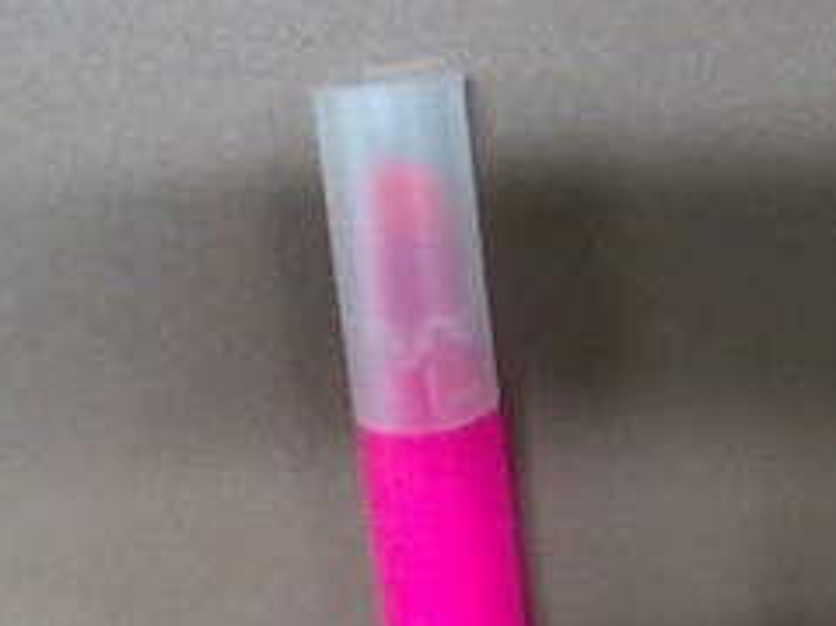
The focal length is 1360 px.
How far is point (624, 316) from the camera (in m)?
0.143
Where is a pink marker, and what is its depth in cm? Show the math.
Location: (390, 134)
Endpoints: (377, 581), (520, 564)
Size in pixels = √((520 - 377)² + (581 - 564)²) = 144 px
Real size ≈ 1.5 cm
Depth = focal length × real size / size in pixels = 1360 × 1.5 / 144 = 14.2 cm
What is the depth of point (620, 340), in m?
0.144
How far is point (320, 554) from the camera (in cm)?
14.9
